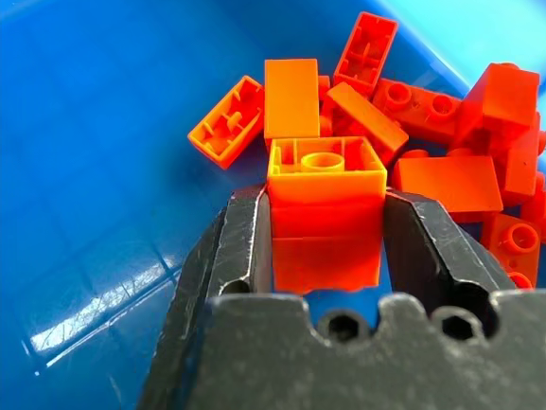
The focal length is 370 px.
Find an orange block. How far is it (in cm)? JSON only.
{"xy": [324, 205], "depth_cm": 9.9}
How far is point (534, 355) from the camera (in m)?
0.045
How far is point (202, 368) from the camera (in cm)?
4.4
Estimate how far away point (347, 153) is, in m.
0.112
